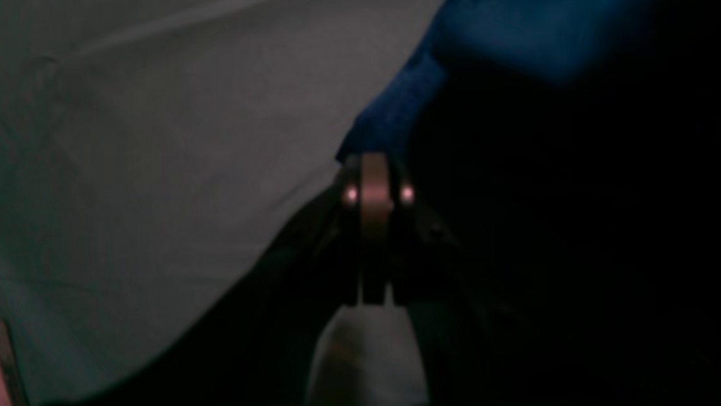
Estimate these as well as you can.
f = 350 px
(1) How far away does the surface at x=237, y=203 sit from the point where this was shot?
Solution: The depth is 0.202 m.
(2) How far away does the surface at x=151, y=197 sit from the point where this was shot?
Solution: The depth is 0.227 m.
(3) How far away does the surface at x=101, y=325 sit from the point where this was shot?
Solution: The depth is 0.251 m.
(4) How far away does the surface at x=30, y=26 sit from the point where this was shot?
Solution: The depth is 0.258 m.
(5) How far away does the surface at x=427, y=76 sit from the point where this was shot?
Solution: The depth is 0.154 m.
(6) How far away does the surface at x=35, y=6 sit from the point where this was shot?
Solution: The depth is 0.255 m.
